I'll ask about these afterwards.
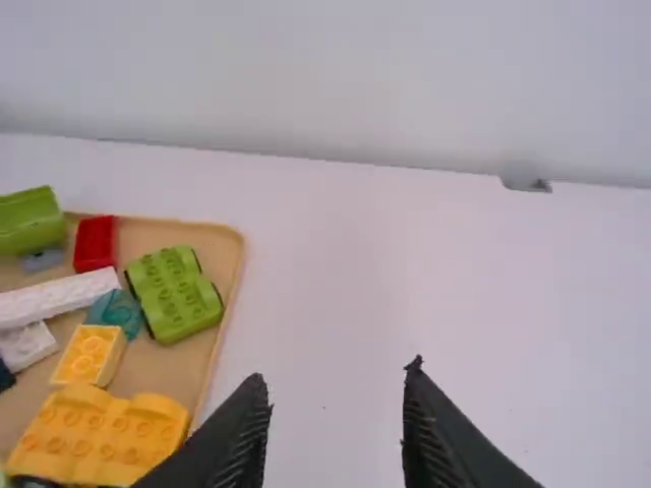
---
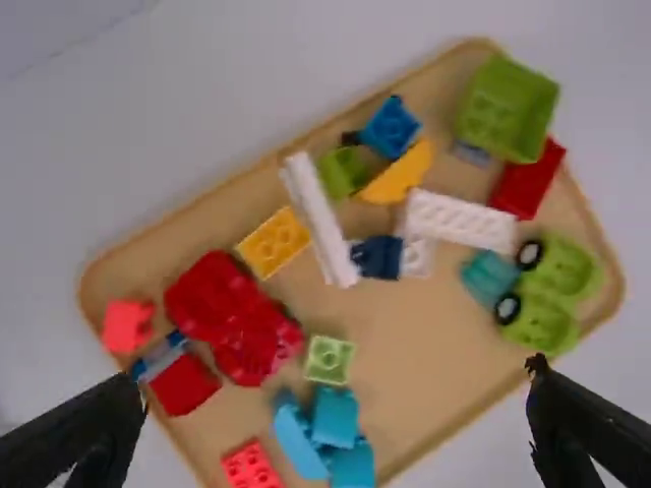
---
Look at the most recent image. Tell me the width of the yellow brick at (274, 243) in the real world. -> Roughly 1.3 in.
